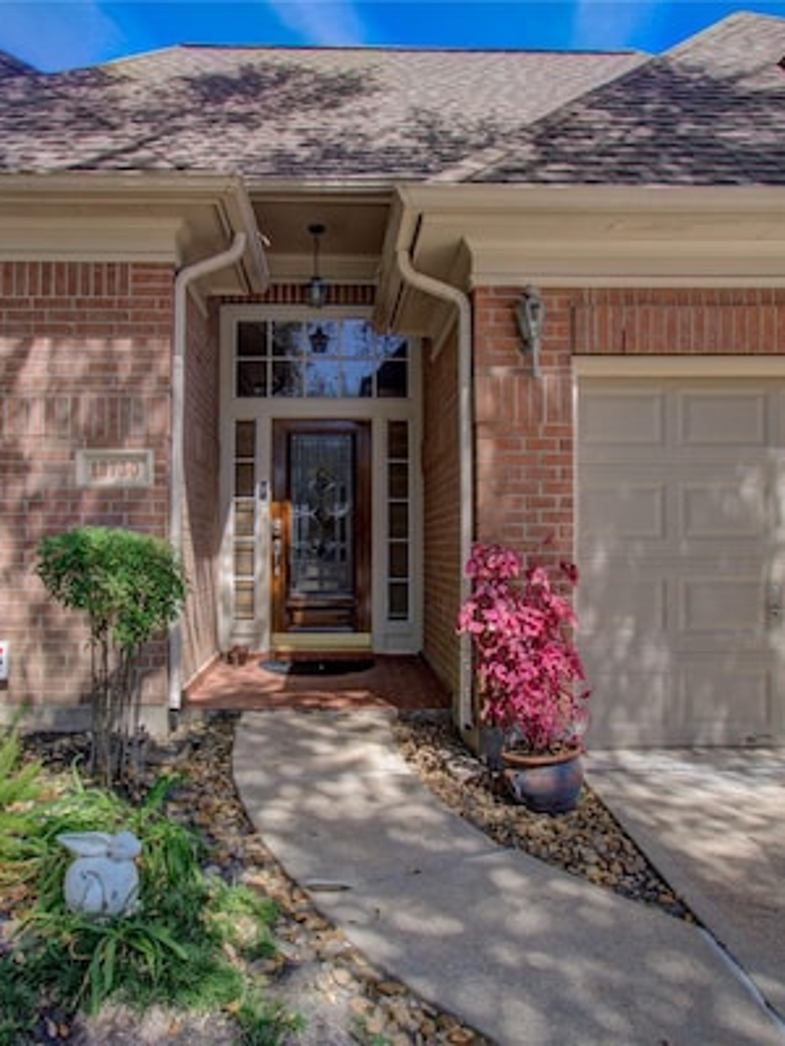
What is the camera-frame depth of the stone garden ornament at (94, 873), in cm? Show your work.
Edges: (99, 831), (99, 916)
Real size parallel to the image plane ≈ 26.4 cm
Size in pixels = 916 - 831 = 85 px
Focal length ≈ 800 px
Distance = focal length * real size / size in pixels = 800 * 26.4 / 85 = 248.5 cm
